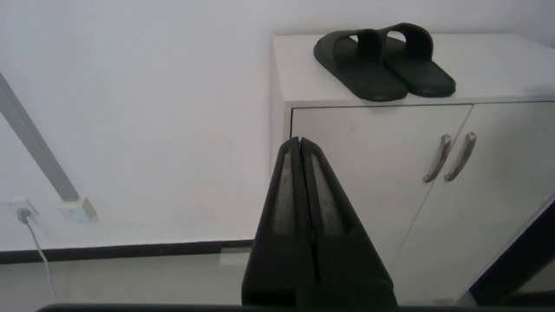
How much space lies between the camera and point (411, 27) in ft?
1.278

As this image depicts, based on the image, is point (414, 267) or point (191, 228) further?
point (191, 228)

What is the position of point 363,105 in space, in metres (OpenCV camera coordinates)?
(0.103, -0.065, 0.332)

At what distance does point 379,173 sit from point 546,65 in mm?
352

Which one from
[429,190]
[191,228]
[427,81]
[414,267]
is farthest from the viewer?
[191,228]

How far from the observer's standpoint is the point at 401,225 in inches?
20.02

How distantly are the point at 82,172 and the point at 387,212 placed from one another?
70.2cm

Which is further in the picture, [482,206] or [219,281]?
[219,281]

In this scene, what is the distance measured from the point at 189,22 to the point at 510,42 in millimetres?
616

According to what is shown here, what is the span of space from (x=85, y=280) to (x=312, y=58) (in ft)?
3.079

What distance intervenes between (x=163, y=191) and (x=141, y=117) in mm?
228

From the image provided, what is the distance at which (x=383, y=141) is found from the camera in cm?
37.3

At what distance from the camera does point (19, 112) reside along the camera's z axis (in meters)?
0.565

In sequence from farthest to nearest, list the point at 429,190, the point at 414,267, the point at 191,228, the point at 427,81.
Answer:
the point at 191,228 → the point at 414,267 → the point at 429,190 → the point at 427,81

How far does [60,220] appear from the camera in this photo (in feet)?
2.574

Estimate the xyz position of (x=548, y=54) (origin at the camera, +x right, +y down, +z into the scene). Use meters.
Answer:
(0.498, -0.195, 0.505)

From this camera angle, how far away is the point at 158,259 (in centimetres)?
90.8

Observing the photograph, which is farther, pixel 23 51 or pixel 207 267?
pixel 207 267

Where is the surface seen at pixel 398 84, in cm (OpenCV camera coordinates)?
(14.7, -9.2, 33.6)

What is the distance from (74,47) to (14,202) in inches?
19.65

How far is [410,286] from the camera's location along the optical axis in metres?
0.680

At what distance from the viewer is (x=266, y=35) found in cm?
53.1

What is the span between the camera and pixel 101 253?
2.875 ft
